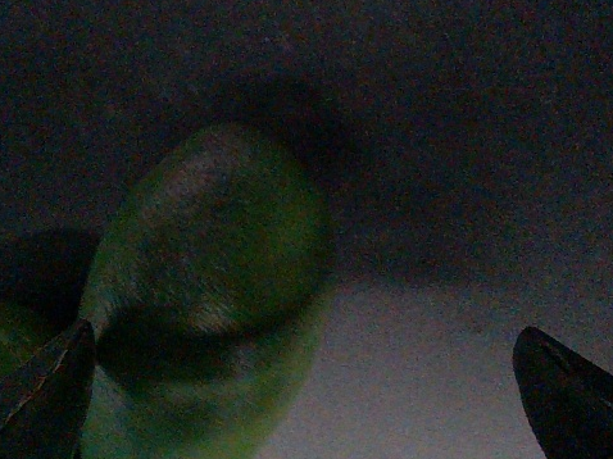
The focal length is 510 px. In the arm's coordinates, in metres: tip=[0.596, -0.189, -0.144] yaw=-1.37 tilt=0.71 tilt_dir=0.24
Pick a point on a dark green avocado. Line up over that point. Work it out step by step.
Dark green avocado: pixel (199, 325)
Where the gripper would land: (300, 341)
Gap right in the image ≈ -0.020 m
Gap up in the image ≈ 0.003 m
Image right, in the arm's axes = (cos(yaw), sin(yaw)) = (cos(-1.37), sin(-1.37)) = (0.199, -0.980)
Image up, in the arm's axes = (-sin(yaw), cos(yaw)) = (0.980, 0.199)
Move = gap right × image right + gap up × image up = -0.020 × (0.199, -0.980) + 0.003 × (0.980, 0.199) = (-0.001, 0.020) m
New position = tip + move = (0.596, -0.189) + (-0.001, 0.020) = (0.595, -0.169) m
Distance to move = √((-0.001)² + 0.020²) = 0.02002 m
Already lined up (within 0.02 m)? 0.02002 ≥ 0.02, so no
